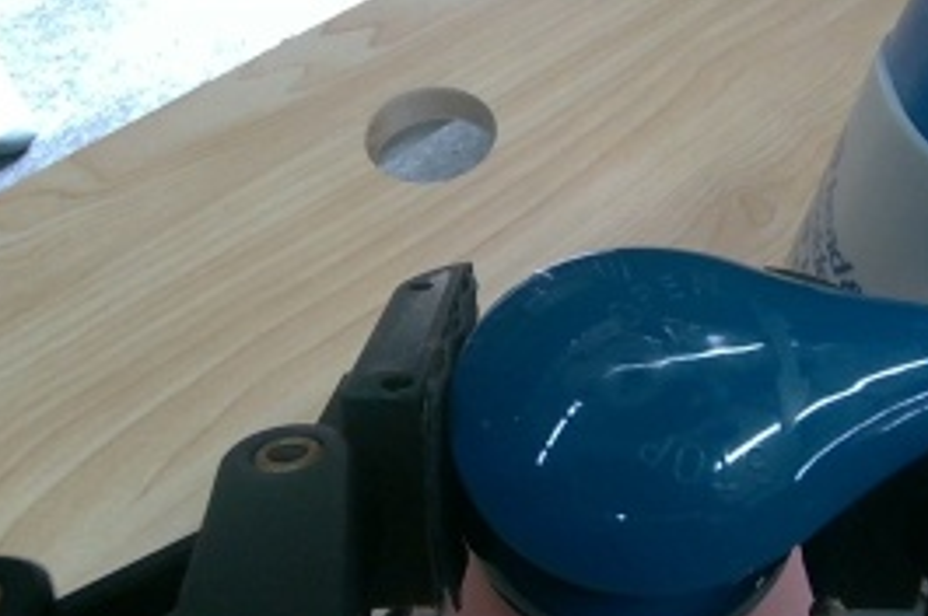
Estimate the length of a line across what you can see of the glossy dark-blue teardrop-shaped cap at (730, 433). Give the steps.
Real span ≈ 3.6 cm
Edges: (593, 258), (808, 534)
Apparent span = √((808 - 593)² + (534 - 258)²) = 350 px
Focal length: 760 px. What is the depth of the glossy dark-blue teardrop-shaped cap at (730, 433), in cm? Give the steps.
Distance from the camera = focal length · real span / apparent span = 760 · 3.6 / 350 = 7.8 cm
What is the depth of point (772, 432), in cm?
7.2
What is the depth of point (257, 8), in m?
1.263
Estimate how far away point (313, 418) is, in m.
0.230
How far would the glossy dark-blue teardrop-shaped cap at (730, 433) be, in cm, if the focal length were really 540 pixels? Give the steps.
Distance from the camera = focal length · real span / apparent span = 540 · 3.6 / 350 = 5.6 cm
